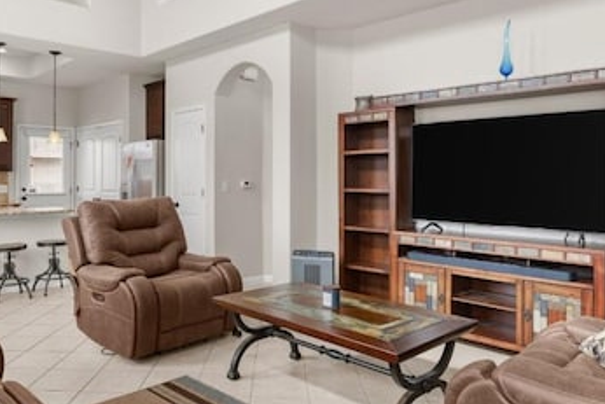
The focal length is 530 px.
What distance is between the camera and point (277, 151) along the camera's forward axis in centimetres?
536

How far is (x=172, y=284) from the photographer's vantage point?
147 inches

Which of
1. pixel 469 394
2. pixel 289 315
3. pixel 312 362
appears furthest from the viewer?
pixel 312 362

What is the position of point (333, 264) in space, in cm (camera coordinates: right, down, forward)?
(25, 55, 484)

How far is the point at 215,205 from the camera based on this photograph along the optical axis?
6.07 metres

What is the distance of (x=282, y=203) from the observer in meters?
5.33

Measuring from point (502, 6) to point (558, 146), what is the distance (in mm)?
1283

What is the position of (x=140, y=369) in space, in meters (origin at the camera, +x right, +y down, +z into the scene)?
(-1.07, 1.09, 3.46)

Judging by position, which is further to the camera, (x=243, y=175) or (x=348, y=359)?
(x=243, y=175)

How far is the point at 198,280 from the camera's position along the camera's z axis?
3891 millimetres

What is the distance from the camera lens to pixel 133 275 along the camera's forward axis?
3591 mm

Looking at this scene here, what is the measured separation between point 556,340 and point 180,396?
1966mm

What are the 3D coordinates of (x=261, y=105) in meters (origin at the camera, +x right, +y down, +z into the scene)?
(-0.53, -1.21, 6.54)

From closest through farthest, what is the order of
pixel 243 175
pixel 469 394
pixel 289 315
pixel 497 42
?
pixel 469 394 < pixel 289 315 < pixel 497 42 < pixel 243 175

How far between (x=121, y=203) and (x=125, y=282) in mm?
838

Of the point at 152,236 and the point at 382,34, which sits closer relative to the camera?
the point at 152,236

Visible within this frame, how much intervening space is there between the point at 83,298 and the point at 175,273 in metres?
0.71

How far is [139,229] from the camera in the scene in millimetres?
4184

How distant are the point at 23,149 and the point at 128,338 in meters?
5.77

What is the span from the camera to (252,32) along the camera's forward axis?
5.44 m

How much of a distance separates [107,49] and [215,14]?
158 cm

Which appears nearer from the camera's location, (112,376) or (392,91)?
(112,376)

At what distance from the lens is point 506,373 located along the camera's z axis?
6.72 feet
